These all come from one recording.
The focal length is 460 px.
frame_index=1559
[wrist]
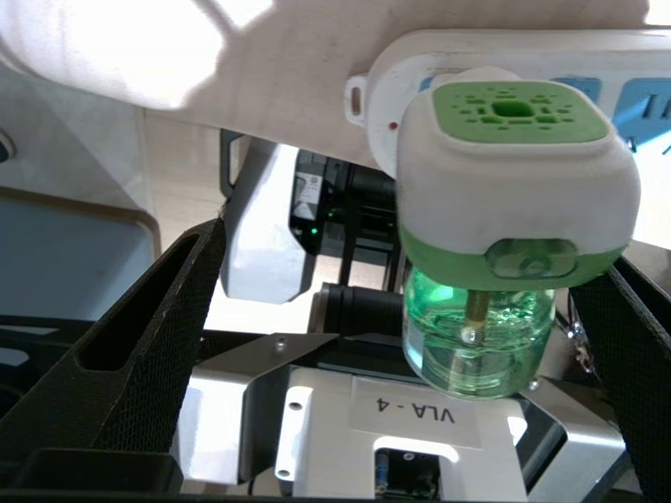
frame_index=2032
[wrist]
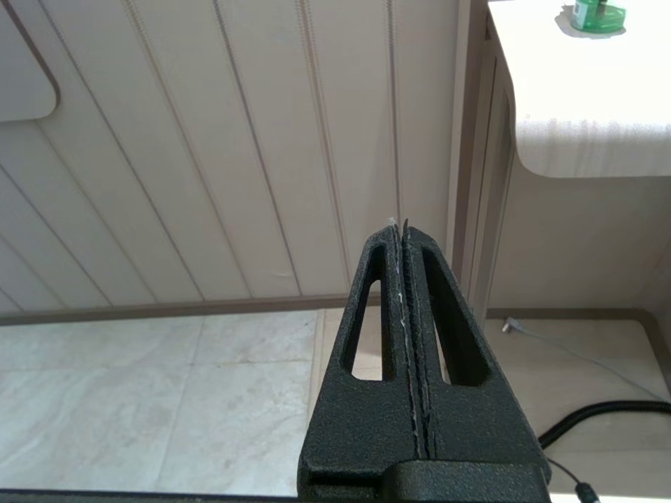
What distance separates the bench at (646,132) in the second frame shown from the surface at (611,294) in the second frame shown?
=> ~765 mm
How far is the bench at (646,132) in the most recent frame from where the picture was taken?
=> 331 mm or so.
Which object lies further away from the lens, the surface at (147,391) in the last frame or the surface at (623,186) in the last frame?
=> That would be the surface at (147,391) in the last frame.
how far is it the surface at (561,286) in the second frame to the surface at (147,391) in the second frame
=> Roughly 934 mm.
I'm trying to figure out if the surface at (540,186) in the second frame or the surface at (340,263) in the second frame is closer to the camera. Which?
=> That's the surface at (540,186) in the second frame.
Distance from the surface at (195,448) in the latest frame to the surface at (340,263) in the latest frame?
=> About 474 mm.
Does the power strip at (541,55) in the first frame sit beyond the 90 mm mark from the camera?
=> yep
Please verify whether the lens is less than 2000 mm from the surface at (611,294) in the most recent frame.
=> yep
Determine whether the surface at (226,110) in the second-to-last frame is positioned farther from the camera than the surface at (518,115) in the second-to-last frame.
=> yep
